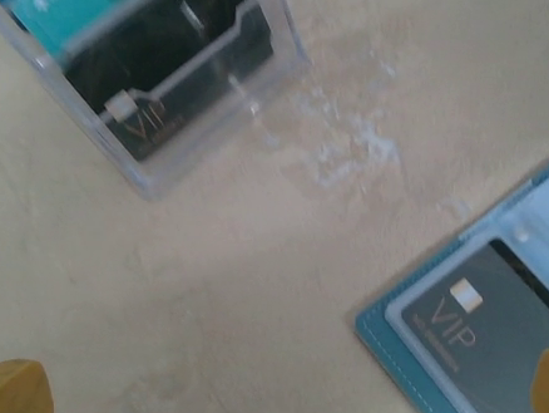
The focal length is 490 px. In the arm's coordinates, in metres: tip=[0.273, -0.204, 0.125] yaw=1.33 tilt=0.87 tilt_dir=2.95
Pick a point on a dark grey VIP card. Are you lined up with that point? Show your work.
Dark grey VIP card: at (485, 320)
Spot straight below the gripper: (299, 394)
Offset right in the image ≈ 0.074 m
Offset up in the image ≈ 0.026 m
Image right, in the arm's axes = (cos(yaw), sin(yaw)) = (cos(1.33), sin(1.33)) = (0.238, 0.971)
Image up, in the arm's axes = (-sin(yaw), cos(yaw)) = (-0.971, 0.238)
Move = offset right × image right + offset up × image up = 0.074 × (0.238, 0.971) + 0.026 × (-0.971, 0.238) = (-0.008, 0.078) m
Goal = tip + move = (0.273, -0.204) + (-0.008, 0.078) = (0.265, -0.126) m
Distance to move = √((-0.008)² + 0.078²) = 0.078 m
Lined up (within 0.02 m)? 0.078 ≥ 0.02, so no
